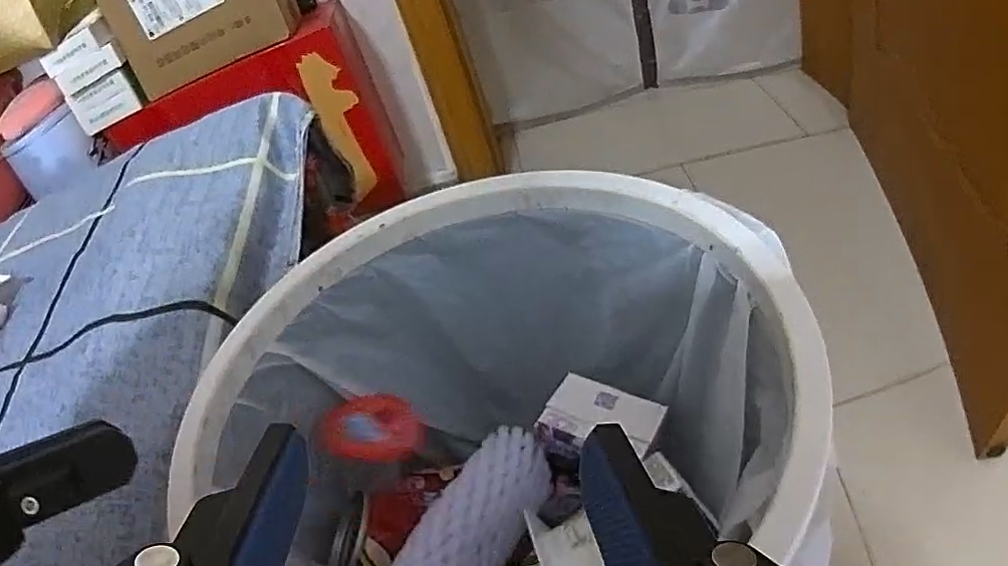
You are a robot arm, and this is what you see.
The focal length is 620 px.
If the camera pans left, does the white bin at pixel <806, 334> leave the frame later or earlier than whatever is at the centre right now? earlier
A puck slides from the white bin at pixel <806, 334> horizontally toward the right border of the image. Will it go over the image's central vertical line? no
